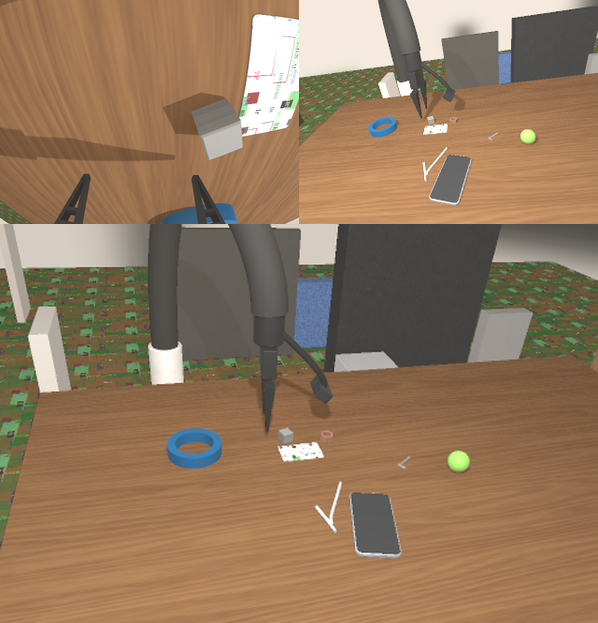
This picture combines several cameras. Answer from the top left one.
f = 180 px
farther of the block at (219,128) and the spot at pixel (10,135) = The spot at pixel (10,135).
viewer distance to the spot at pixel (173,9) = 7.4 centimeters.
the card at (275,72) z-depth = 9.3 centimeters.
